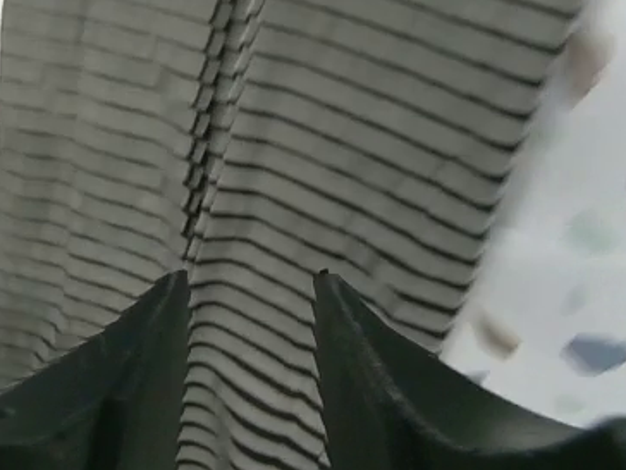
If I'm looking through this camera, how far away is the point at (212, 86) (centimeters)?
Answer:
about 23.4 cm
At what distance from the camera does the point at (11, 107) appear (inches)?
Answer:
about 10.6 in
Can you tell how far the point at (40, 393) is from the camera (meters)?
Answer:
about 0.080 m
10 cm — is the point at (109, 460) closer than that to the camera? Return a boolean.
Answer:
true
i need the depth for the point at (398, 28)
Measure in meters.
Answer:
about 0.206 m
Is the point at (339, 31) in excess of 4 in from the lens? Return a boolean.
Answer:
true
